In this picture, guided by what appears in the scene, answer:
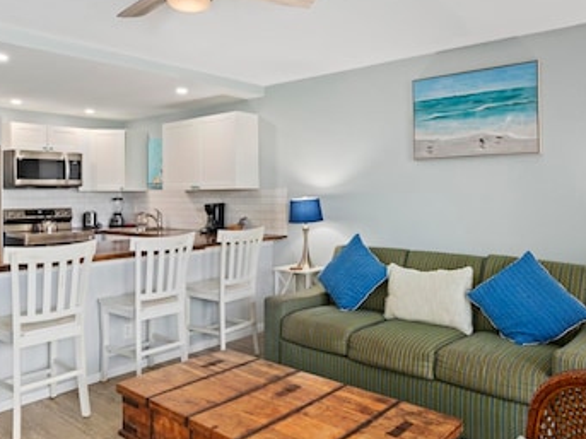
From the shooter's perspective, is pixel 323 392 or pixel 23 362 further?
pixel 23 362

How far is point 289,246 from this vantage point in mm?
4998

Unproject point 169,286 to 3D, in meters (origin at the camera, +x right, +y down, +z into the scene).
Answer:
(-0.88, 0.47, 3.69)

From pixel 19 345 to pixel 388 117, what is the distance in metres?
3.08

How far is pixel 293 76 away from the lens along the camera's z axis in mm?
4687

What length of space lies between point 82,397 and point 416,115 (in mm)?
3052

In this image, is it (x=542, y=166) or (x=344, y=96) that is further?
(x=344, y=96)

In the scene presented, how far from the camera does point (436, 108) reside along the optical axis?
385cm

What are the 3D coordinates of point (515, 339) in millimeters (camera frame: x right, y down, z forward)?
(1282, 685, 2918)

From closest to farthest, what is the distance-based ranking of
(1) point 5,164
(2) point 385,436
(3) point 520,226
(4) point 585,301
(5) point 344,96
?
(2) point 385,436 < (4) point 585,301 < (3) point 520,226 < (5) point 344,96 < (1) point 5,164

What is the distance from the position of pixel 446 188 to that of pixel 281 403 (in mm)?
2261

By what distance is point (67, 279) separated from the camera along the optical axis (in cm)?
328

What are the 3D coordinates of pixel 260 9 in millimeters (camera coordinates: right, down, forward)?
(-190, -1244, 2949)

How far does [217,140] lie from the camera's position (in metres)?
5.19

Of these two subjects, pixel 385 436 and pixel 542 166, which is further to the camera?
pixel 542 166

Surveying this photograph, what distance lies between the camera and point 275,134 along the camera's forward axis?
5047 mm

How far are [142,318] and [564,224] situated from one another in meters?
2.91

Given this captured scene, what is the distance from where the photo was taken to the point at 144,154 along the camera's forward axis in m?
6.47

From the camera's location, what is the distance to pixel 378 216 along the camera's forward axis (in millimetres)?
4289

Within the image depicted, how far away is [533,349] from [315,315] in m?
1.40

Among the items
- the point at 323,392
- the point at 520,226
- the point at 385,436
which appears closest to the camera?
the point at 385,436

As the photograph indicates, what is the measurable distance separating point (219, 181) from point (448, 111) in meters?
2.40

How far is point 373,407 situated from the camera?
2.23 metres
